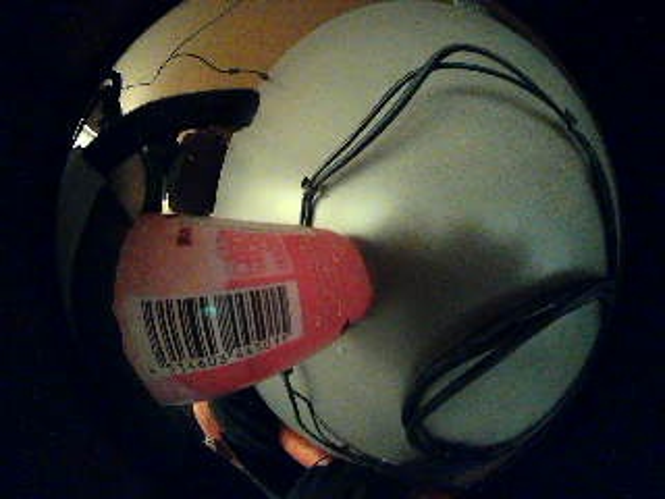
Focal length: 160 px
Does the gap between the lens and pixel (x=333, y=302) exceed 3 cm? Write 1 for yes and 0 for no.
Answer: 1
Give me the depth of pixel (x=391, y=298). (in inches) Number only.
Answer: 3.8
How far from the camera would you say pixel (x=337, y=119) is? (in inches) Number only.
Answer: 5.1
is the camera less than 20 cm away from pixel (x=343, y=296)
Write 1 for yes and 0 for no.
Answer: 1
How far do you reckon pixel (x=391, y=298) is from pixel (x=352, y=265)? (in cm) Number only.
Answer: 3.4
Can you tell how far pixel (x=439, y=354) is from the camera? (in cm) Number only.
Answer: 7.0
